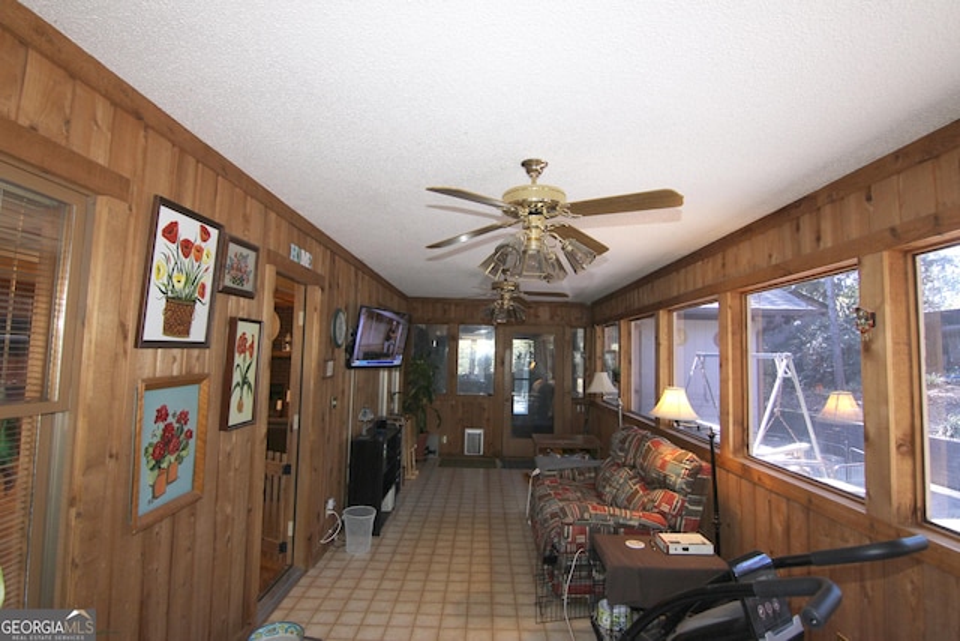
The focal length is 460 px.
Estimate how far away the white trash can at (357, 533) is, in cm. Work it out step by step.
Opposite edges: (359, 505), (359, 555)
Real size ≈ 39.8 cm
Size in pixels = 555 - 505 = 50 px
Distance = focal length * real size / size in pixels = 460 * 39.8 / 50 = 366.2 cm
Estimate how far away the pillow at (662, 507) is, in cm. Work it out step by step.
Opposite edges: (643, 509), (684, 509)
Real size ≈ 27.1 cm
Size in pixels = 684 - 643 = 41 px
Distance = focal length * real size / size in pixels = 460 * 27.1 / 41 = 304.0 cm
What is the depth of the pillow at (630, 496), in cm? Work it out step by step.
Opposite edges: (611, 492), (648, 492)
Real size ≈ 26.5 cm
Size in pixels = 648 - 611 = 37 px
Distance = focal length * real size / size in pixels = 460 * 26.5 / 37 = 329.5 cm
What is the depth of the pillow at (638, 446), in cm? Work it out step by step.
Opposite edges: (635, 426), (635, 467)
Real size ≈ 34.3 cm
Size in pixels = 467 - 426 = 41 px
Distance = focal length * real size / size in pixels = 460 * 34.3 / 41 = 384.8 cm
